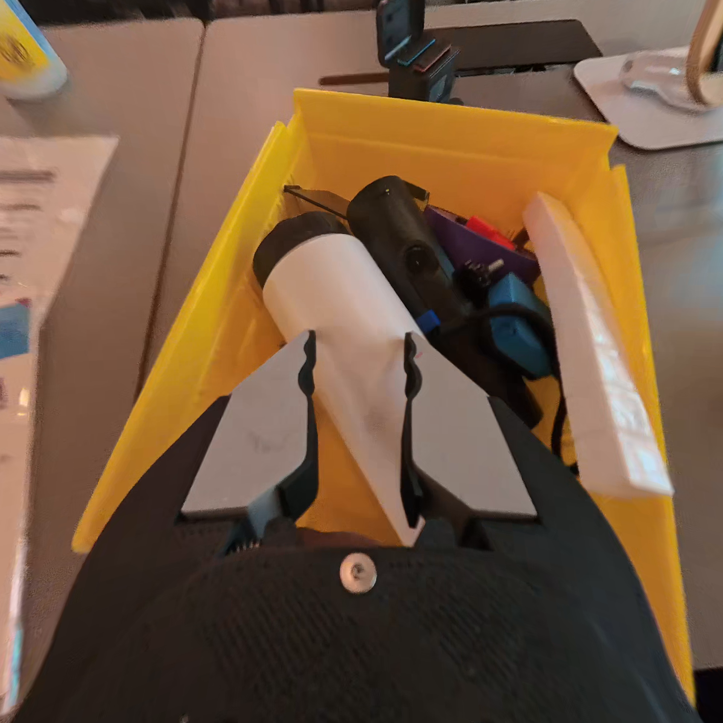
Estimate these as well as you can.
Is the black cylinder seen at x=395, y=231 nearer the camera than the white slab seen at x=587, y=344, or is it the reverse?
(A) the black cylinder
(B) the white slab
(B) the white slab
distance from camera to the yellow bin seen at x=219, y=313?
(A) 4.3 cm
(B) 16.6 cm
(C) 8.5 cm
(B) 16.6 cm
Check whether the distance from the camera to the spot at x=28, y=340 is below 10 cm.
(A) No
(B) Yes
(A) No
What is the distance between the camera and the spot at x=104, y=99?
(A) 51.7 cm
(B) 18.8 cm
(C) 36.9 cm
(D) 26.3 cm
(C) 36.9 cm
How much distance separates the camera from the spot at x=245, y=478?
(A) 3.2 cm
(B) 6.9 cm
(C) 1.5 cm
(B) 6.9 cm
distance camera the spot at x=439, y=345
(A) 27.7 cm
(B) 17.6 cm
(B) 17.6 cm
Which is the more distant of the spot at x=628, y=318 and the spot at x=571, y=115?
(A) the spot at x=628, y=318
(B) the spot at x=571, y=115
(B) the spot at x=571, y=115
